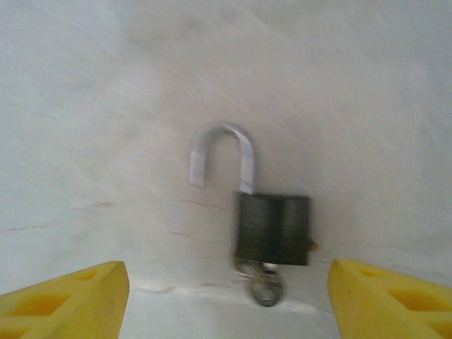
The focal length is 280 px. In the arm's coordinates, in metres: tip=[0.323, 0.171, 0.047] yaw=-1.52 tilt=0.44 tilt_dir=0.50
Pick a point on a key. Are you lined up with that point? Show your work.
Key: at (267, 288)
Going straight down, the gripper lands at: (239, 248)
Error right in the picture ≈ 0.012 m
Error up in the picture ≈ -0.021 m
Picture right, in the arm's axes = (cos(yaw), sin(yaw)) = (cos(-1.52), sin(-1.52)) = (0.051, -0.999)
Picture up, in the arm's axes = (-sin(yaw), cos(yaw)) = (0.999, 0.051)
Move = error right × picture right + error up × picture up = 0.012 × (0.051, -0.999) + (-0.021) × (0.999, 0.051) = (-0.020, -0.013) m
Target = tip + move = (0.323, 0.171) + (-0.020, -0.013) = (0.303, 0.158) m
Length of the move = √((-0.020)² + (-0.013)²) = 0.024 m
Lined up (within 0.02 m)? 0.024 ≥ 0.02, so no
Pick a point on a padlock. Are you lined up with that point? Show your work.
Padlock: at (273, 229)
Going straight down, the gripper lands at: (239, 248)
Error right in the picture ≈ 0.014 m
Error up in the picture ≈ 0.009 m
Picture right, in the arm's axes = (cos(yaw), sin(yaw)) = (cos(-1.52), sin(-1.52)) = (0.051, -0.999)
Picture up, in the arm's axes = (-sin(yaw), cos(yaw)) = (0.999, 0.051)
Move = error right × picture right + error up × picture up = 0.014 × (0.051, -0.999) + 0.009 × (0.999, 0.051) = (0.010, -0.014) m
Target = tip + move = (0.323, 0.171) + (0.010, -0.014) = (0.333, 0.157) m
Length of the move = √(0.010² + (-0.014)²) = 0.017 m
Lined up (within 0.02 m)? 0.017 < 0.02, so yes
